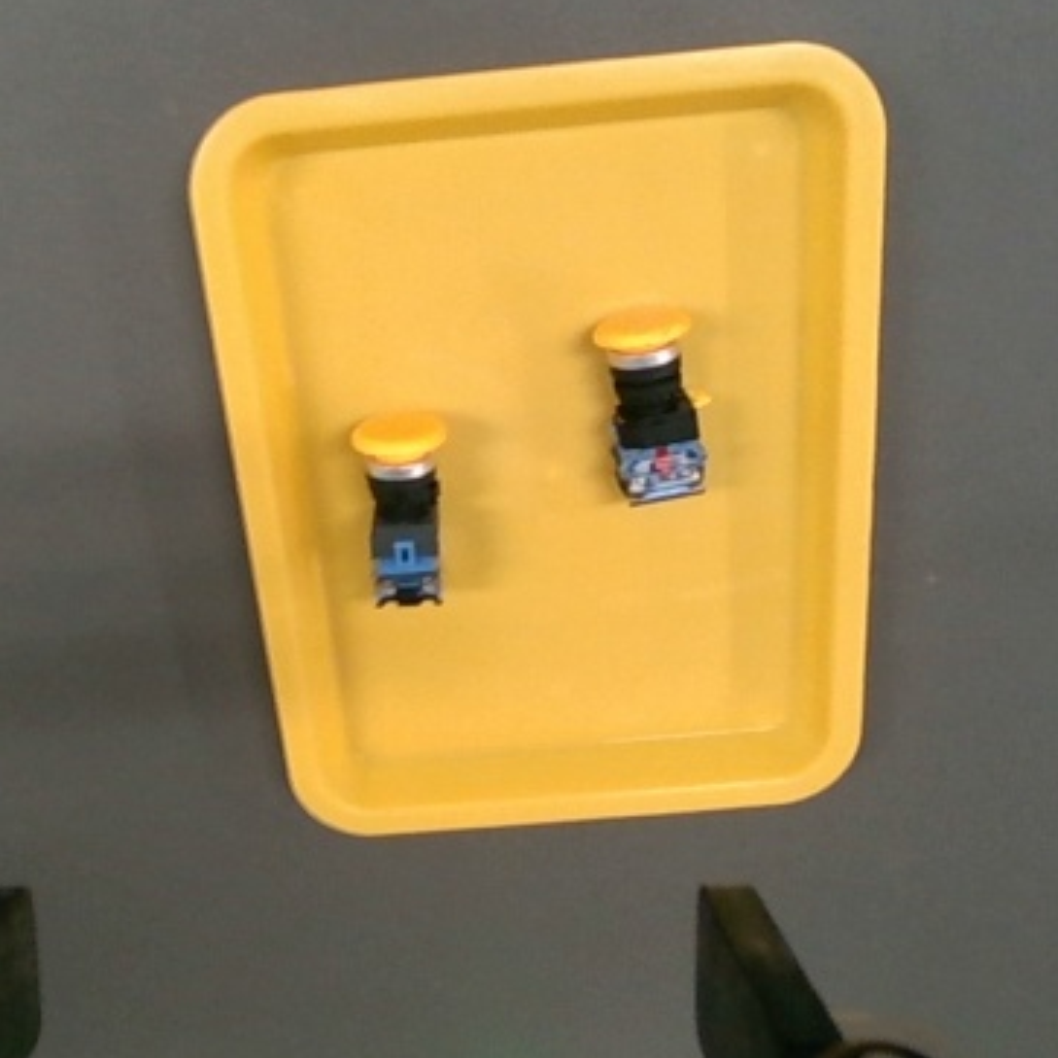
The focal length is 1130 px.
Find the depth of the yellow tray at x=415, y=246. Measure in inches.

18.5 inches

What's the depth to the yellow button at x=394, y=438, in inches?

18.4 inches

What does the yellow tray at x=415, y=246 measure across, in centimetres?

26.5 centimetres

